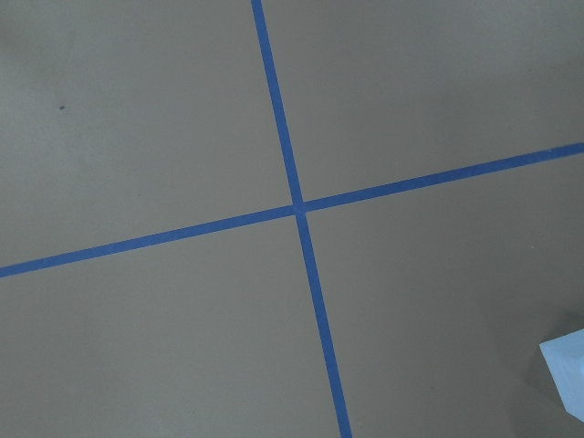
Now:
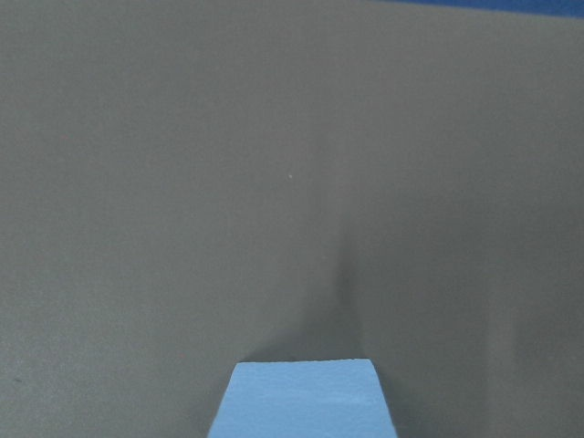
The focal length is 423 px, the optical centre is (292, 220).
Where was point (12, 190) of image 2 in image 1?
[401, 293]
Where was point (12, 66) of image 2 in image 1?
[386, 237]
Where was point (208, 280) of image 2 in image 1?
[508, 308]
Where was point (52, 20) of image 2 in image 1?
[399, 212]
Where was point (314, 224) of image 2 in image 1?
[548, 266]
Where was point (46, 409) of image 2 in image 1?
[447, 401]
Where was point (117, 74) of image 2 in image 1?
[435, 227]
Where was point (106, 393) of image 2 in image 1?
[475, 382]
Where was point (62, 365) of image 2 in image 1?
[449, 374]
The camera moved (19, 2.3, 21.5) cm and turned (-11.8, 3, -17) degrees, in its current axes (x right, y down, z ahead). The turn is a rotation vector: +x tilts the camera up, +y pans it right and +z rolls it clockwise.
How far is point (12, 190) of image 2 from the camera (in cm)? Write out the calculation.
Match in image 1: (401, 293)
Lens distortion: small
With the camera's turn undone = (401, 293) rotated by (11.8, -3, 17) degrees = (363, 231)
Parallax in x = 363 - 12 = 351 px
Pixels from centre = 363 - 292 = 71 px
Depth = (focal length * move right - pixels from centre * move ahead) / parallax = (423 * 19 - 71 * 21.5) / 351 = (8037 - 1526.5) / 351 = 6510.5 / 351 = 18.5 cm
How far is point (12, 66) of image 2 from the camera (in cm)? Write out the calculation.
Match in image 1: (386, 237)
Lens distortion: small
With the camera's turn undone = (386, 237) rotated by (11.8, -3, 17) degrees = (368, 174)
Parallax in x = 368 - 12 = 356 px
Pixels from centre = 368 - 292 = 76 px
Depth = (focal length * move right - pixels from centre * move ahead) / parallax = (423 * 19 - 76 * 21.5) / 356 = (8037 - 1634) / 356 = 6403 / 356 = 18.0 cm
